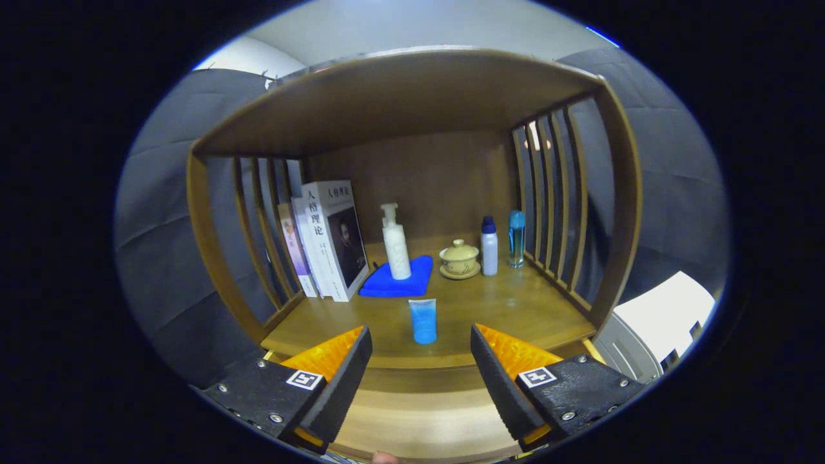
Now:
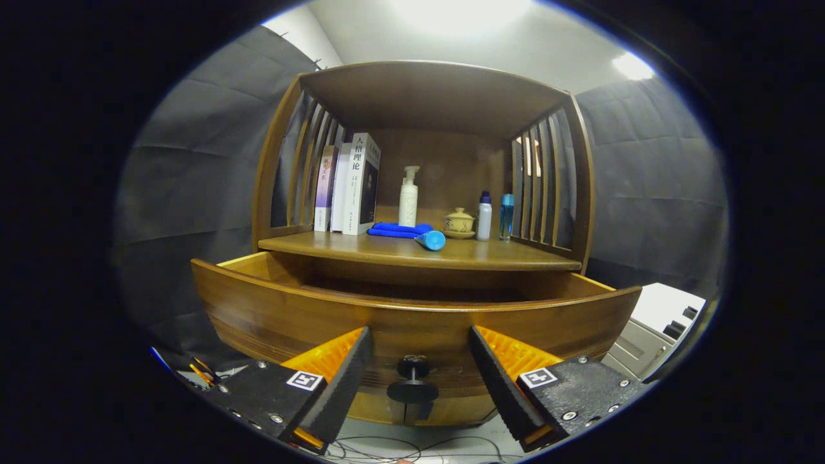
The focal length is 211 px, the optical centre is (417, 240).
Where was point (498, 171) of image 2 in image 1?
[500, 172]
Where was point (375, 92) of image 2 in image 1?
[300, 124]
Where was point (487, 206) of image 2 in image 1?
[491, 237]
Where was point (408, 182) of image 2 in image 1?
[390, 223]
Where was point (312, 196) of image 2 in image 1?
[289, 265]
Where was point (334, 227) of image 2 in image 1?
[324, 293]
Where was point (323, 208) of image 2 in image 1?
[306, 276]
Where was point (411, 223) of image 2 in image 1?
[404, 271]
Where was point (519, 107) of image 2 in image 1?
[520, 97]
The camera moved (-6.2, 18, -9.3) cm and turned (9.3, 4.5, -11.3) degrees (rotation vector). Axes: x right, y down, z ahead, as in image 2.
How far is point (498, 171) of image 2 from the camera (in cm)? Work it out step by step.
Match in image 1: (500, 172)
Lens distortion: too large to triangulate
Estimated depth ≈ 59.0 cm
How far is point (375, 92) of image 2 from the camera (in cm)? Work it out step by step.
Match in image 1: (300, 124)
Lens distortion: too large to triangulate
Estimated depth ≈ 34.2 cm
